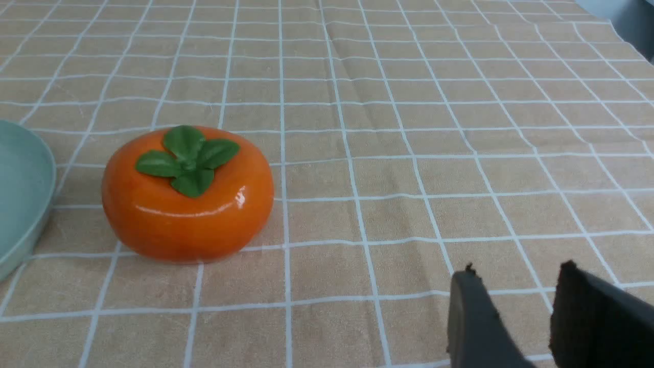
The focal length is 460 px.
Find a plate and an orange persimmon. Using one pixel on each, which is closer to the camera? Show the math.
Plate: pixel (26, 173), depth: about 30.2 cm
Orange persimmon: pixel (186, 205), depth: about 22.8 cm
Compare the depths: 22.8 < 30.2
Closer to the camera: orange persimmon
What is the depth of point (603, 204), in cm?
31.9
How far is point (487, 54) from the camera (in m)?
0.477
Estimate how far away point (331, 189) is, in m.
0.317
